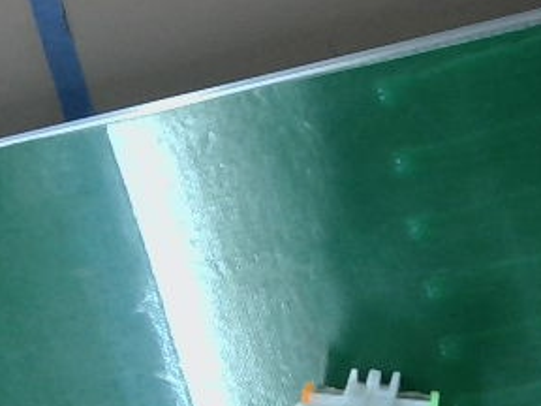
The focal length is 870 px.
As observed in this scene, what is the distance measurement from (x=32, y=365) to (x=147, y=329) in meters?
0.031

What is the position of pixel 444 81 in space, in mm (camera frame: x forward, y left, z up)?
(179, -36, 25)

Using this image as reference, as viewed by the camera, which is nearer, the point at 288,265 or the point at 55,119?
the point at 288,265

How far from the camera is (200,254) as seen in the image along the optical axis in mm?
200

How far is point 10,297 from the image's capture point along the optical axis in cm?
21.2

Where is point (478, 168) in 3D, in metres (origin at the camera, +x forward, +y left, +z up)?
(0.181, -0.044, 0.007)

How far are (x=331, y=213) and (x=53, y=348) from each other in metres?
0.077

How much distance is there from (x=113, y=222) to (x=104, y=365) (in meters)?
0.036

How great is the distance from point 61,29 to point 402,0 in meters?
0.103

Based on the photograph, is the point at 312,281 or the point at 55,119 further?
the point at 55,119

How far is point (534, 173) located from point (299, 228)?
0.171ft

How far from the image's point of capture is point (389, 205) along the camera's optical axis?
0.614 feet

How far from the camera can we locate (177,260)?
0.201 metres

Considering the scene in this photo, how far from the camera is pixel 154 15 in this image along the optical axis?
260 millimetres

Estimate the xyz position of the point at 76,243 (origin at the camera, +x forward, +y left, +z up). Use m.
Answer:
(0.206, 0.045, -0.009)

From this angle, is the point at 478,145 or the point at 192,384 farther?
the point at 192,384

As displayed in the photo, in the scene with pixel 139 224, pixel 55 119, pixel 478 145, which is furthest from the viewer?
pixel 55 119

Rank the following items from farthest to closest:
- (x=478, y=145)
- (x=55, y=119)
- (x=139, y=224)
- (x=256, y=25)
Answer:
(x=55, y=119)
(x=256, y=25)
(x=139, y=224)
(x=478, y=145)

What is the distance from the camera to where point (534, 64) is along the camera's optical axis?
0.174 meters

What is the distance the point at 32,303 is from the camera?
8.33 inches

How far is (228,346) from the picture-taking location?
0.203m

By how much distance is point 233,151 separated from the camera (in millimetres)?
193
